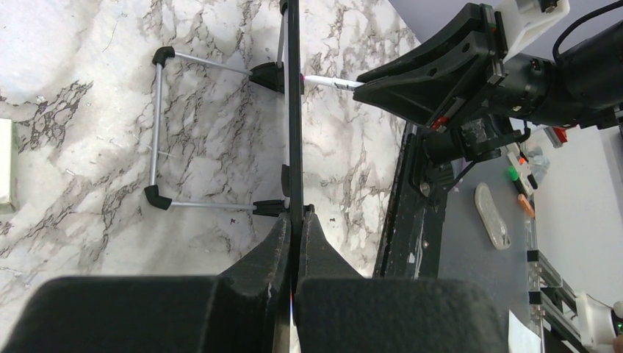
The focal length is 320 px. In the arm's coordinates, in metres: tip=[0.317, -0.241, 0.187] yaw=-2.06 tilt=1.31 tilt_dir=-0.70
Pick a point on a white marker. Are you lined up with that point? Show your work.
White marker: pixel (347, 84)
Where the gripper would land, going straight down: (182, 257)
Offset right in the picture: about 0.106 m
Offset up in the picture: about 0.166 m
Picture right, in the arm's axes = (cos(yaw), sin(yaw)) = (cos(-2.06), sin(-2.06)) = (-0.470, -0.883)
Picture up, in the arm's axes = (-sin(yaw), cos(yaw)) = (0.883, -0.470)
Move = offset right * picture right + offset up * picture up = 0.106 * (-0.470, -0.883) + 0.166 * (0.883, -0.470) = (0.097, -0.172) m
Target = tip + move = (0.317, -0.241) + (0.097, -0.172) = (0.414, -0.413) m
Length of the move = sqrt(0.097^2 + (-0.172)^2) = 0.197 m
Lined up (within 0.02 m)? 0.197 >= 0.02, so no
